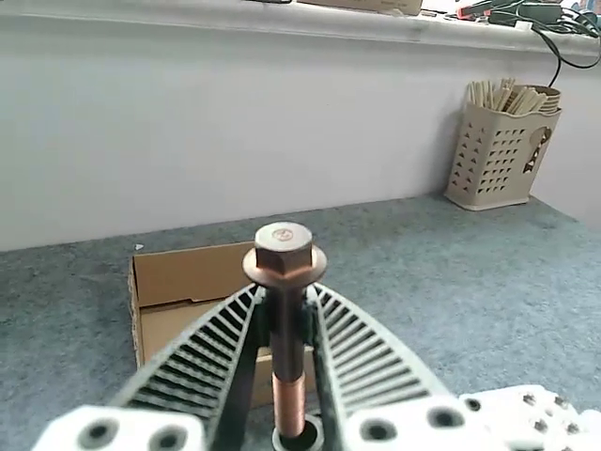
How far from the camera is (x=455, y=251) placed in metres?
0.567

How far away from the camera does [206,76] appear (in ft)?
1.548

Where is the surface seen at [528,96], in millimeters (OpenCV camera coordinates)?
(347, -196, 646)

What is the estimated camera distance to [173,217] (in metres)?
0.538

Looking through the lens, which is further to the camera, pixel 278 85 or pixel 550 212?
pixel 550 212

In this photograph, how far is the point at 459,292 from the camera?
486 mm

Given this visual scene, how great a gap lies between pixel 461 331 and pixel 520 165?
0.394 meters

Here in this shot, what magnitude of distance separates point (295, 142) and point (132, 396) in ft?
1.646

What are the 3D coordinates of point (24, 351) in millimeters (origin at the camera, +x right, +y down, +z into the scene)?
(-228, 105, 351)

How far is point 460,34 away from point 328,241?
1.088 feet

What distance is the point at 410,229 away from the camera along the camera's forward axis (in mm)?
608

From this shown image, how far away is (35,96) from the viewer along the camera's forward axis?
41.3 cm

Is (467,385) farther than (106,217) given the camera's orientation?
No

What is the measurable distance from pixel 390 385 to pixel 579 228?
722mm

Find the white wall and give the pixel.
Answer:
(236,121)

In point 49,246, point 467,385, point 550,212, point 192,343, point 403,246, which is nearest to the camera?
point 192,343

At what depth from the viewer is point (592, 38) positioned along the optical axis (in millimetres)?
685

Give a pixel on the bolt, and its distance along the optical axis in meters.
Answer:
(285,256), 0.105 meters

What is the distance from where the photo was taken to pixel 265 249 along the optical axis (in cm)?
10.7
